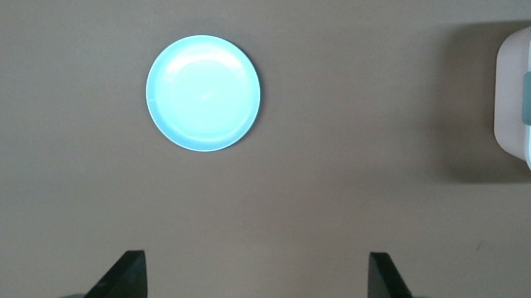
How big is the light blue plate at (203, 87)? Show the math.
Real span ~ 18.6 cm
Opposite edges: (203, 35), (203, 151)
Apparent span = 151 - 35 = 116 px
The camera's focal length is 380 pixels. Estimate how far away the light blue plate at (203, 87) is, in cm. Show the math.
Distance = focal length * real span / apparent span = 380 * 18.6 / 116 = 60.9 cm
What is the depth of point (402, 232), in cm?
63.6
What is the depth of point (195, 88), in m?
0.618
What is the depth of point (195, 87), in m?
0.618
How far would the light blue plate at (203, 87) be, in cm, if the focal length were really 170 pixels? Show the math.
Distance = focal length * real span / apparent span = 170 * 18.6 / 116 = 27.3 cm
